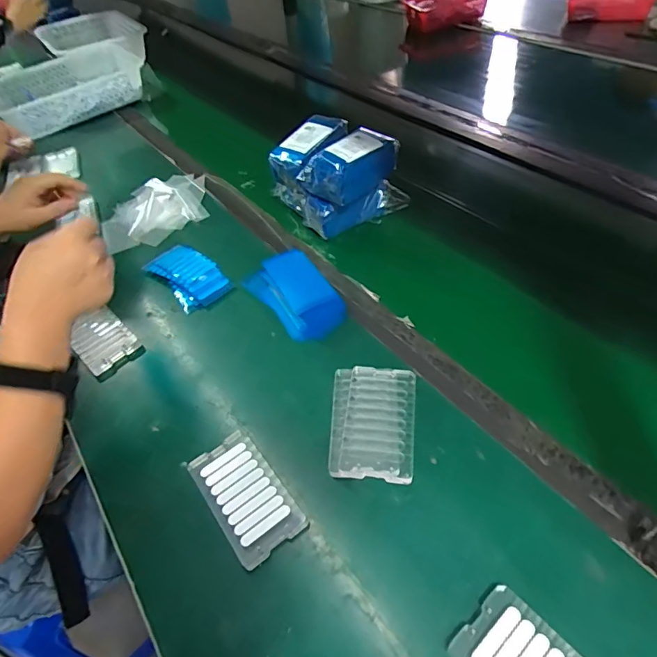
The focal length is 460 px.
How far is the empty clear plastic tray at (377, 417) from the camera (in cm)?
47.2
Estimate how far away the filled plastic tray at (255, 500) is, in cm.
44.9
